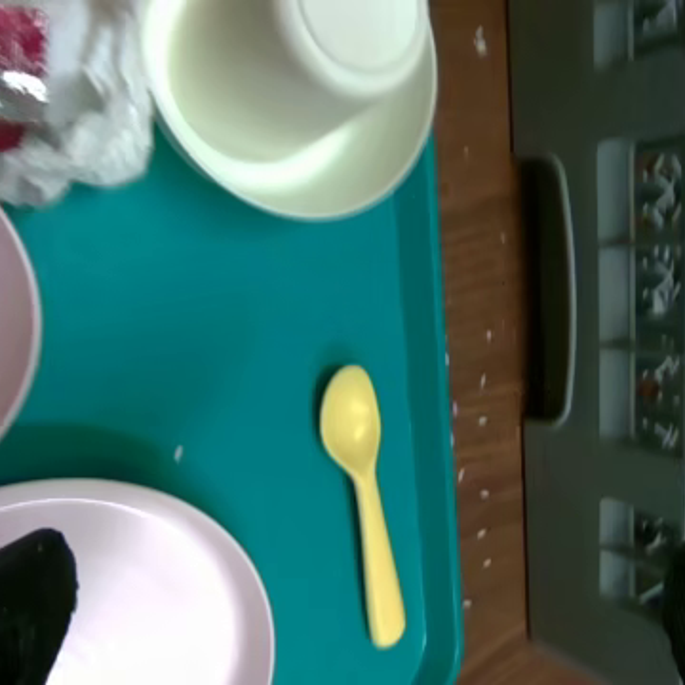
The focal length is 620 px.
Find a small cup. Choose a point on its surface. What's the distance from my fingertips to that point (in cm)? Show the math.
Where the fingertips would meet: at (364, 563), depth ~ 9.5 cm
Small cup: at (286, 65), depth ~ 18.7 cm
Forward = object depth - fingertip depth = 18.7 - 9.5 = 9.2 cm
Right of the fingertips ~ -2.5 cm
Down from the fingertips ~ -11.8 cm
Distance = sqrt(forward**2 + right**2 + down**2) = sqrt(9.2**2 + (-2.5)**2 + (-11.8)**2) = 15.2 cm
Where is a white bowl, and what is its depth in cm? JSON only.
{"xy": [316, 183], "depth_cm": 23.2}
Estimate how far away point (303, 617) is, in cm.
30.9
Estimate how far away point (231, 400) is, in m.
0.274
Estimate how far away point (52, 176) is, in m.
0.191
